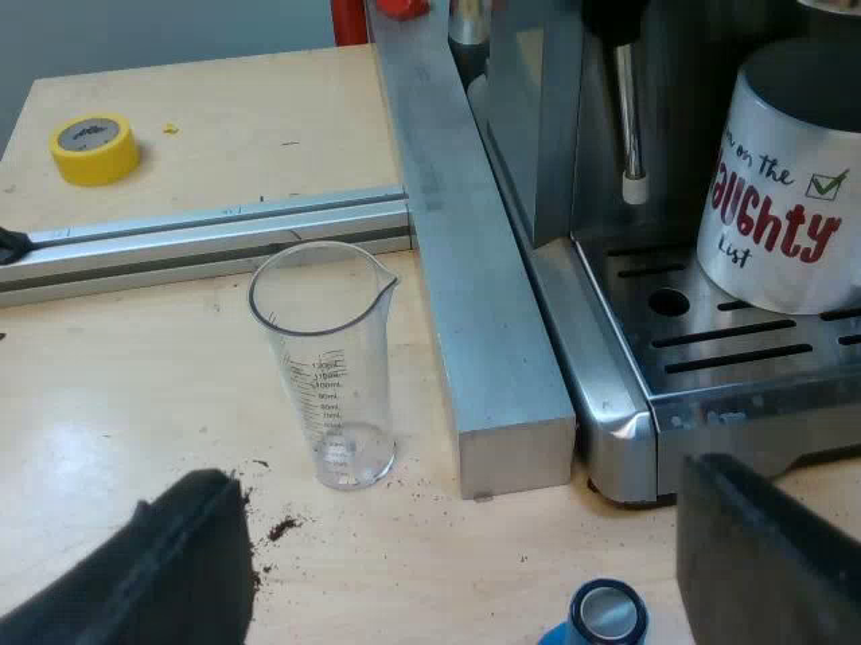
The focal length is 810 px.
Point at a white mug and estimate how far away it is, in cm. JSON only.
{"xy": [778, 245], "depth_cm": 34.7}
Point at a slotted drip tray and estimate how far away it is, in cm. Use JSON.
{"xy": [694, 339], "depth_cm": 37.1}
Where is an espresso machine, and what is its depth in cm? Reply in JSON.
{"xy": [599, 101], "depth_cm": 37.0}
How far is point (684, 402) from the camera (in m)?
0.341
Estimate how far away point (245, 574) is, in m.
0.119
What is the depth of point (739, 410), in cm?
33.8
